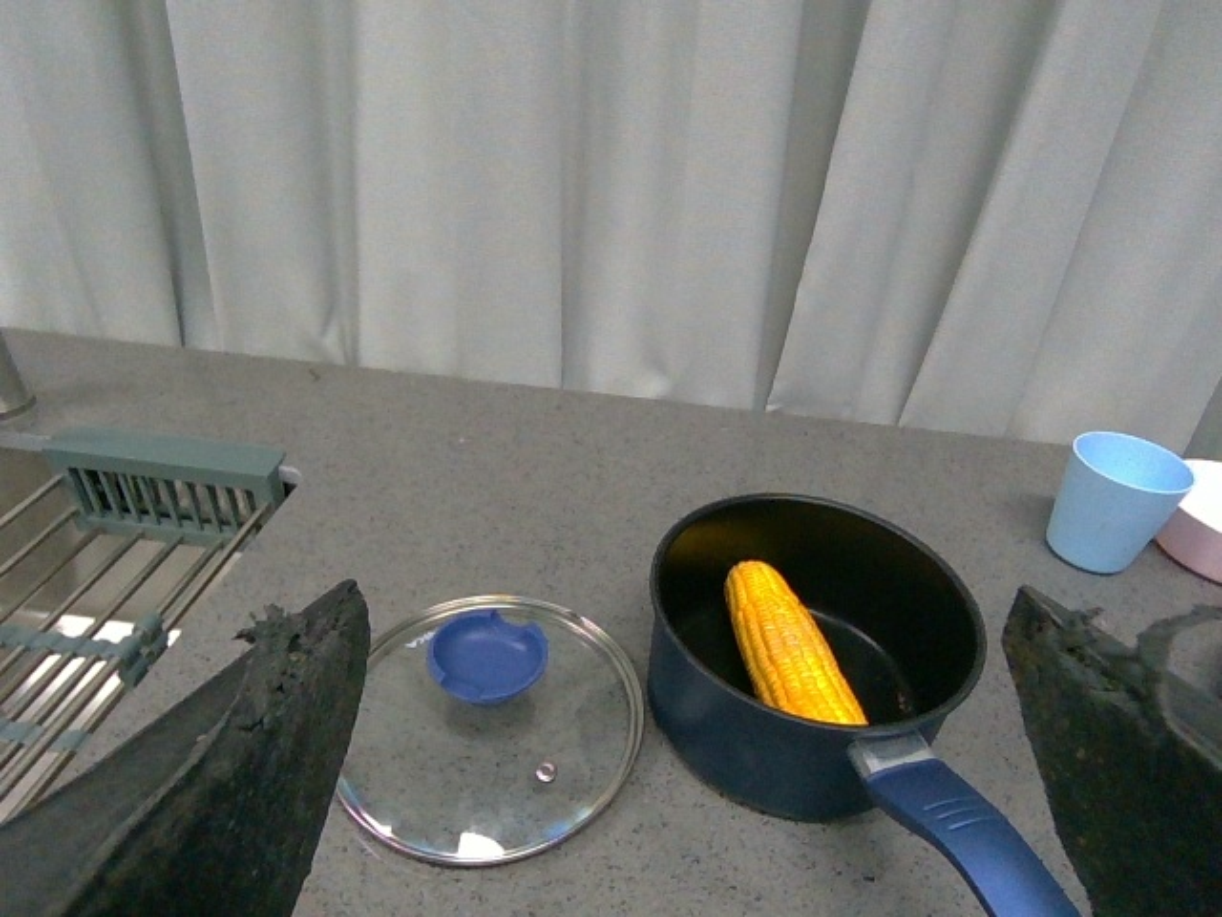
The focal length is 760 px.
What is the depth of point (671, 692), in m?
0.39
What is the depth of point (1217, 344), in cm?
64.2
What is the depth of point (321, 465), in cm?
61.4
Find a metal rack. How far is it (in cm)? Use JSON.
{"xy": [94, 574], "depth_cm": 58.9}
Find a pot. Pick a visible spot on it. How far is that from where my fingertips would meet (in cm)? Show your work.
Where the fingertips would meet: at (687, 609), depth ~ 10.2 cm
Pot: at (764, 717), depth ~ 33.3 cm
Forward = object depth - fingertip depth = 33.3 - 10.2 = 23.1 cm
Right of the fingertips ~ 5.8 cm
Down from the fingertips ~ 9.0 cm
Straight-line distance = sqrt(forward**2 + right**2 + down**2) = sqrt(23.1**2 + 5.8**2 + 9.0**2) = 25.5 cm
